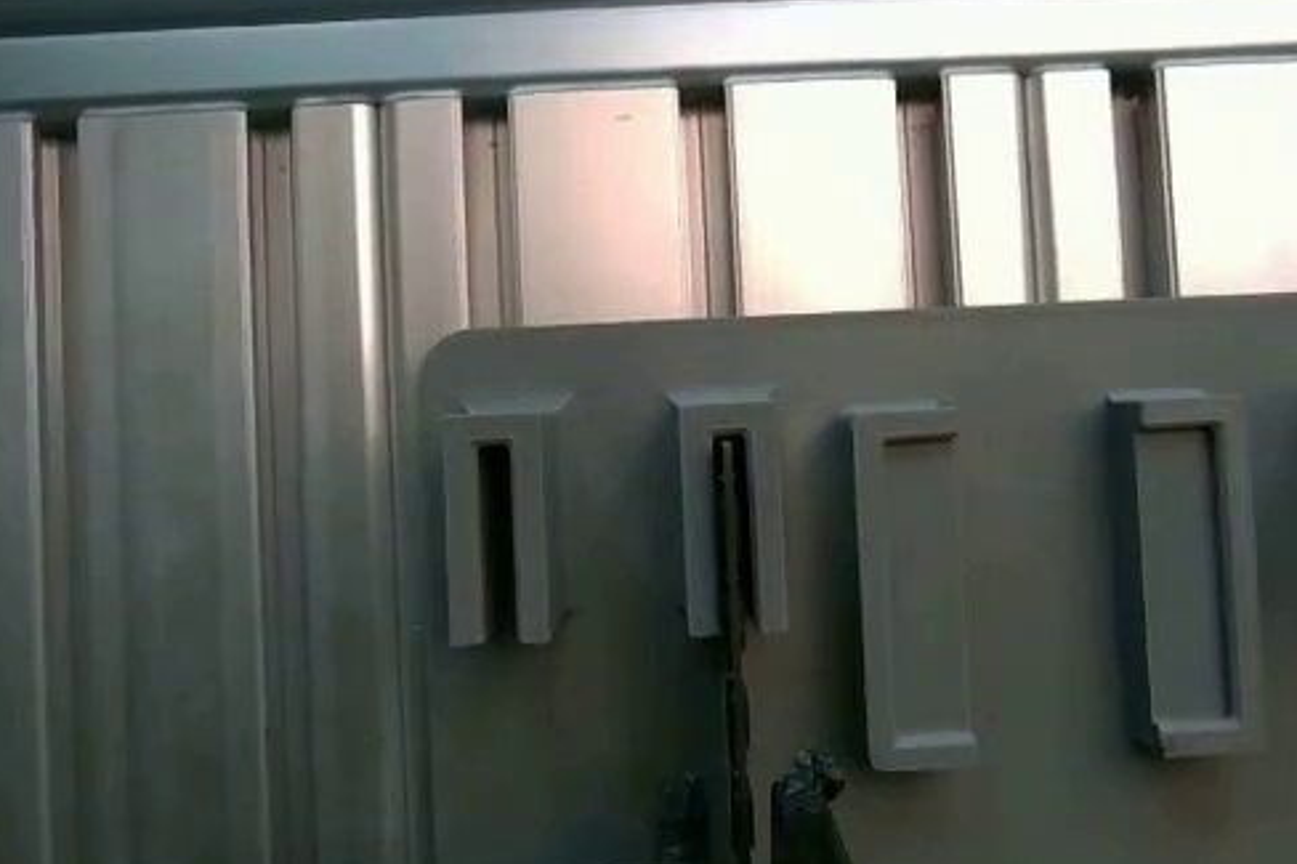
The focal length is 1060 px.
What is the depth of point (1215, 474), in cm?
17.4
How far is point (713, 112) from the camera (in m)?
0.195
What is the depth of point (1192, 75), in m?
0.192
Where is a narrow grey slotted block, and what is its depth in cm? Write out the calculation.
Location: (1178, 439)
Edge pixels: (1176, 391), (1195, 755)
Apparent size = √((1195 - 1176)² + (755 - 391)²) = 364 px
Real size ≈ 5.9 cm
Depth = focal length × real size / apparent size = 1060 × 5.9 / 364 = 17.2 cm
